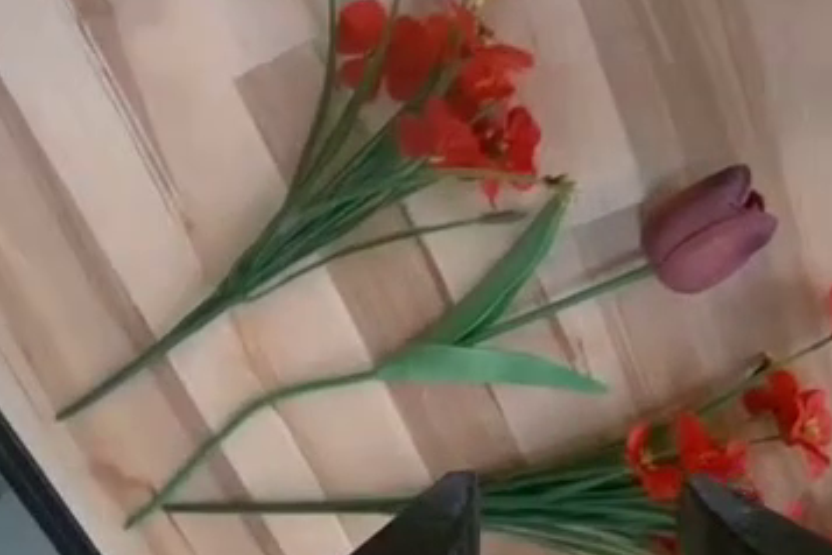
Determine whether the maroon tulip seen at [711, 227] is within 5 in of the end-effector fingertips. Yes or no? No.
